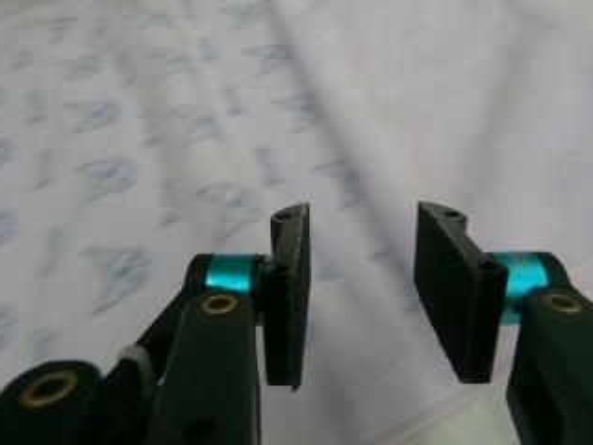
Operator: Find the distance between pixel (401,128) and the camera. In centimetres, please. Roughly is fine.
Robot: 20 cm
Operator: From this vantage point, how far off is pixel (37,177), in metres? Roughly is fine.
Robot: 0.21 m
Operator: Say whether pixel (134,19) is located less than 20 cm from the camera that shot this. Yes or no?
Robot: No
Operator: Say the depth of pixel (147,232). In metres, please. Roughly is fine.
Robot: 0.18 m
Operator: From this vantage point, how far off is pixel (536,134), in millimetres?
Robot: 187 mm
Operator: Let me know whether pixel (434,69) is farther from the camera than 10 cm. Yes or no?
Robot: Yes
